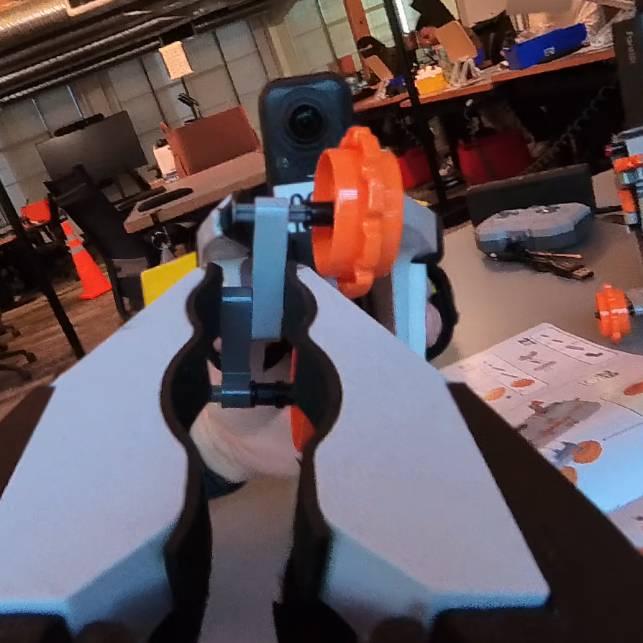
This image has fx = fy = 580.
1. depth from camera for the spot at pixel [464, 178]
I need it in meters. Use a full sentence.
The camera is separated from the spot at pixel [464, 178] by 4.383 m.
2. 0.16 m — is the spot at pixel [85, 454] closer than that to the camera? (yes/no)
yes
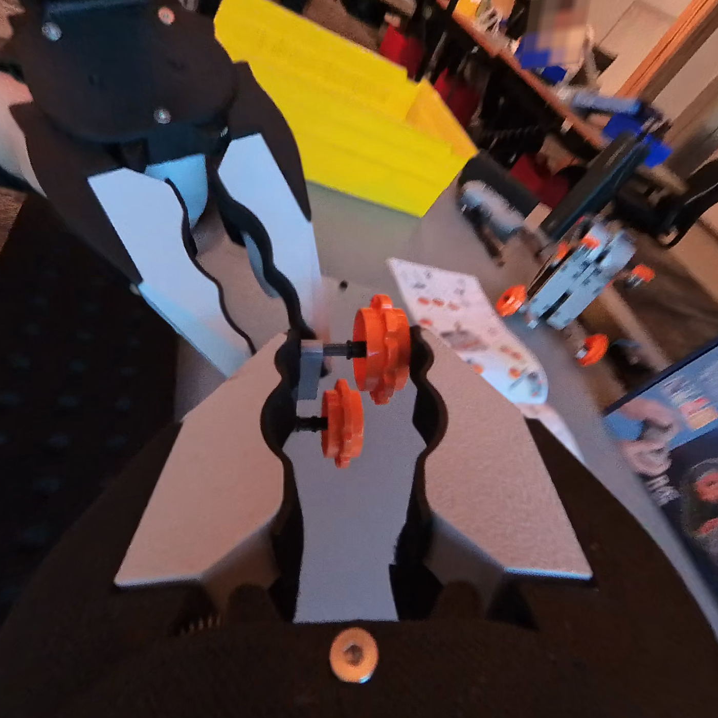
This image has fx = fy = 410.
3. depth from camera for the spot at pixel [545, 212]
I need it in meters. Use a full sentence.
The camera is separated from the spot at pixel [545, 212] by 0.822 m.
4. 8 m — is the spot at pixel [461, 58] closer than that to the camera? (yes/no)
yes
